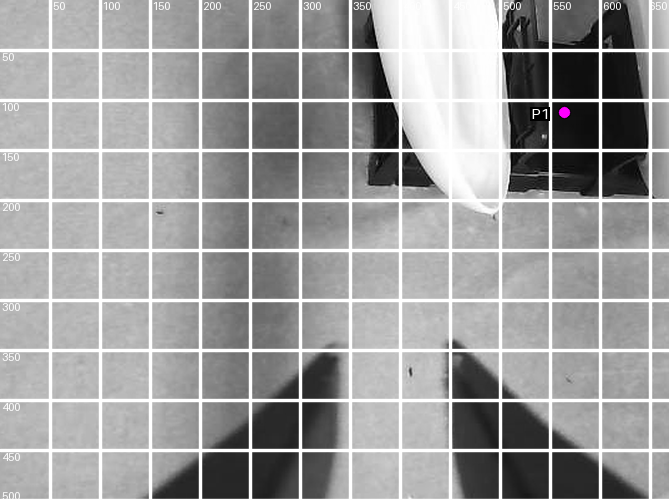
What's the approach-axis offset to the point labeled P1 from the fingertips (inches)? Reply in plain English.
Depth-wise, along the approach, the point labeled P1 lies in front of the fingers by 12.6 in.
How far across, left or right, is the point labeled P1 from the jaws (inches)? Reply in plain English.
Taken left-right from the claw, the point labeled P1 is located 5.0 in to the right.
